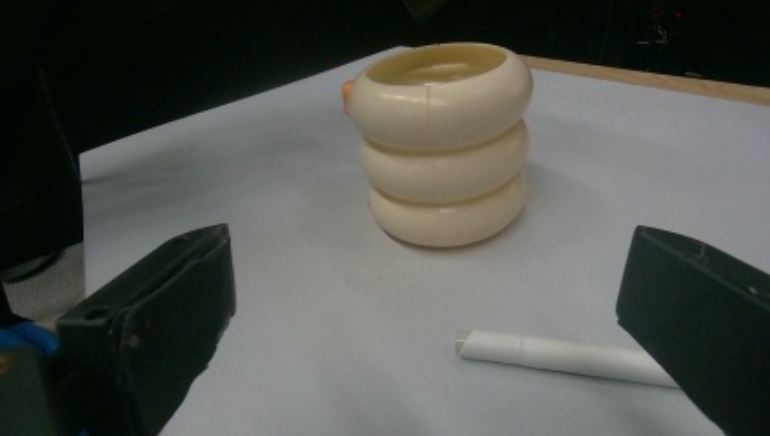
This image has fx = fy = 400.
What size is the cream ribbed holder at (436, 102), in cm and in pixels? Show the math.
Real span ≈ 12.8 cm
Edge pixels: (437, 46), (437, 246)
Span in pixels = 246 - 46 = 200 px
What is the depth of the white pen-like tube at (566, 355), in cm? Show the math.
Real span ≈ 1.2 cm
Edge pixels: (565, 370), (569, 341)
Span in pixels = sqrt((569 - 565)^2 + (370 - 341)^2) = 29 px
Distance = focal length * real span / span in pixels = 400 * 1.2 / 29 = 16.6 cm
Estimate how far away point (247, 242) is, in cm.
27.8
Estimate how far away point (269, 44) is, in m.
0.781
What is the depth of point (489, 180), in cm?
21.1
